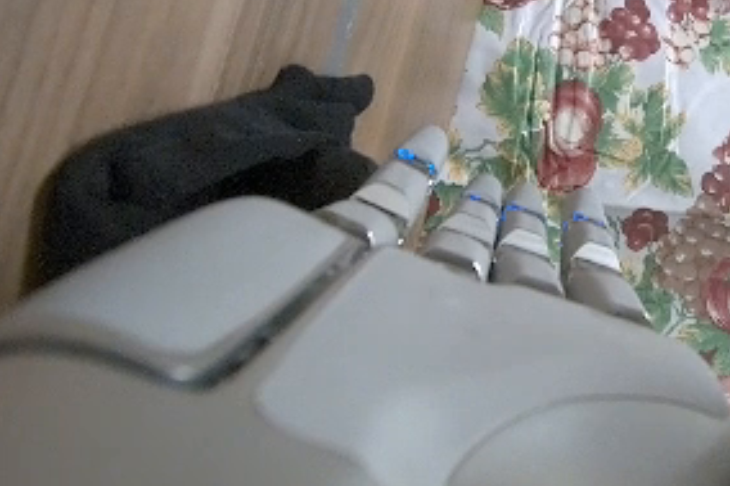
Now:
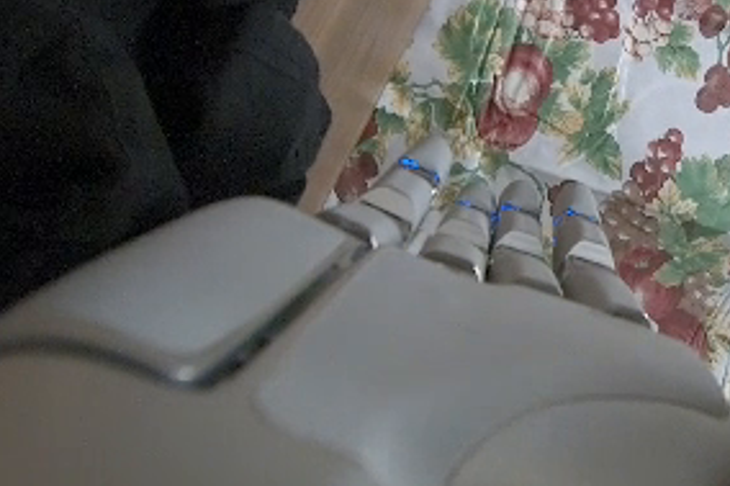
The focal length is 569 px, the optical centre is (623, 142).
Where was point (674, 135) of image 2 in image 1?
out of view
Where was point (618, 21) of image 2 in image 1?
[655, 34]
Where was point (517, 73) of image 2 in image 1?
[566, 112]
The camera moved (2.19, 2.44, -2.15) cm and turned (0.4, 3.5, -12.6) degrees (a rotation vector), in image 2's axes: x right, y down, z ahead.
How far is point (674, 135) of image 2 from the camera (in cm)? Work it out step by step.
In image 1: out of view, so can't triangulate
Depth ≈ 55.7 cm
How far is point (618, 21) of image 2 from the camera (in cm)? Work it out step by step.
In image 1: (655, 34)
Lens distortion: small, but non-square pixels can throw off triangulation
Depth ≈ 56.4 cm
